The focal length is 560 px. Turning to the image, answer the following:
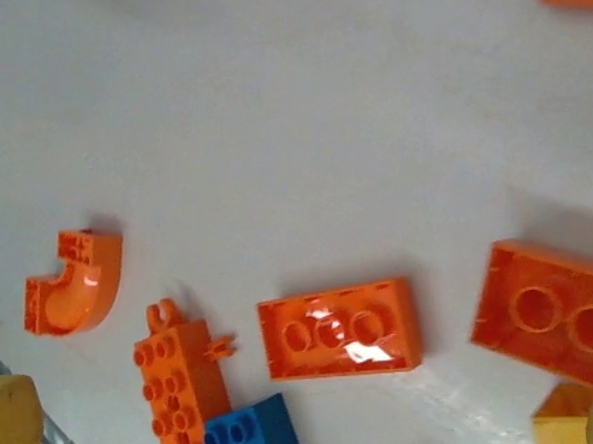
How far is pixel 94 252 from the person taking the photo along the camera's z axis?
0.949 feet

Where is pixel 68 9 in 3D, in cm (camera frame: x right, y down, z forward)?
(-13.4, -12.5, 32.4)

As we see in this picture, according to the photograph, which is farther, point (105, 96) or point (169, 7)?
point (105, 96)

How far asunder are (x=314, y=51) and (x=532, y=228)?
0.109 meters

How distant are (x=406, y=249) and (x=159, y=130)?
0.145 metres

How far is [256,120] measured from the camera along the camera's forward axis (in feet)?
0.792

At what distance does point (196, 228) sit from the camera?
10.46 inches

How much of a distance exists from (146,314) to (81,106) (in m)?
0.126

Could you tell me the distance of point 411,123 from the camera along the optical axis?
19.9cm

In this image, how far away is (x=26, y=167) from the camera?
357 mm

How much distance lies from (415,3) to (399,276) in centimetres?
9.9

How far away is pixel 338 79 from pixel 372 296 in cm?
8.4

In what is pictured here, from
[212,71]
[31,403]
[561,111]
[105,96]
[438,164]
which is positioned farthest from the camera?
[105,96]

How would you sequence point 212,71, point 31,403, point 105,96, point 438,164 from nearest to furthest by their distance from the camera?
point 31,403, point 438,164, point 212,71, point 105,96

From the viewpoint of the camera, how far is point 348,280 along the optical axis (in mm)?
217

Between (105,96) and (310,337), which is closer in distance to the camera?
(310,337)

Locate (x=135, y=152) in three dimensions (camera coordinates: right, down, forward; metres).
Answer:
(-0.084, -0.037, 0.291)

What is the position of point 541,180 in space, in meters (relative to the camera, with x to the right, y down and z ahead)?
(0.077, -0.013, 0.173)

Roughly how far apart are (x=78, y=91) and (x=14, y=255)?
124mm

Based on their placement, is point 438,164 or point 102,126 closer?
point 438,164

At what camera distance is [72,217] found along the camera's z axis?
327 mm

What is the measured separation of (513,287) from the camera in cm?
16.1

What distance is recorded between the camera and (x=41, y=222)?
0.347 meters
